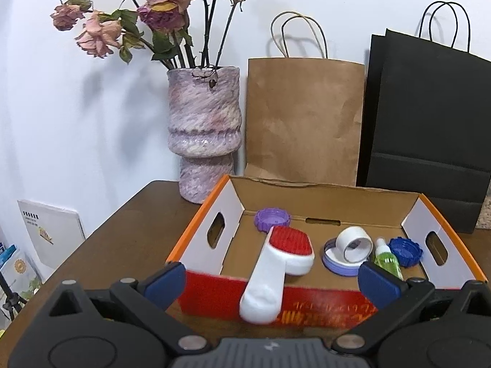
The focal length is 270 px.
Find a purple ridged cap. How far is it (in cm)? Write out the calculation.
Pixel: (267, 218)
Edge pixels: (254, 223), (288, 213)
Size in pixels = sqrt((288 - 254)^2 + (223 - 213)^2) = 35 px
Physical size: about 5.5 cm
Depth = focal length * physical size / size in pixels = 270 * 5.5 / 35 = 42.4 cm
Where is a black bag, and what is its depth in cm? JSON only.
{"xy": [433, 100], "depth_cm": 35.2}
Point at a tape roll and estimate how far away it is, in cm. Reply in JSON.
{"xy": [353, 244], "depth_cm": 35.4}
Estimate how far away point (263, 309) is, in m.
0.154
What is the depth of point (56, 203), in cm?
69.3
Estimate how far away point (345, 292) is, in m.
0.214
